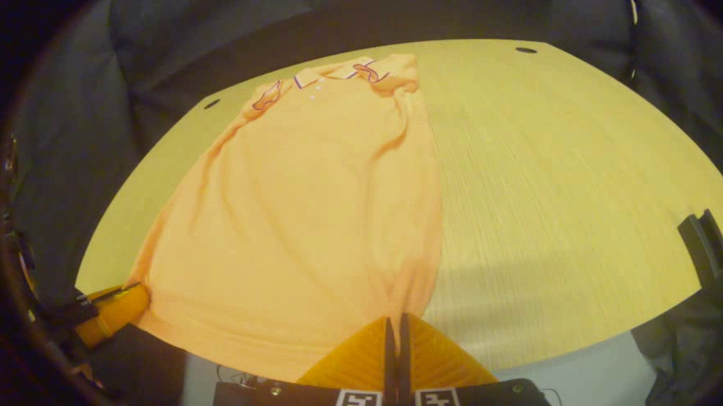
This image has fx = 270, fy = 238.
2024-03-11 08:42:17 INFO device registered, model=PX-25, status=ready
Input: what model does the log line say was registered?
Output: PX-25
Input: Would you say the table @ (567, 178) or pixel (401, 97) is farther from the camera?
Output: pixel (401, 97)
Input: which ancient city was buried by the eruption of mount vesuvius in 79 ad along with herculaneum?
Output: pompeii was buried by that eruption.
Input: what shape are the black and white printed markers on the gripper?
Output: square
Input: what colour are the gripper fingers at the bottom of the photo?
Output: orange-yellow and black
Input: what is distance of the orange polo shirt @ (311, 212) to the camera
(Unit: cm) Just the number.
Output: 23.2
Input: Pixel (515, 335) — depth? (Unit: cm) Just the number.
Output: 12.0
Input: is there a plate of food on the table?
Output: no, there's no plate of food on the table.
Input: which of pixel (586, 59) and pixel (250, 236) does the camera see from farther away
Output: pixel (586, 59)
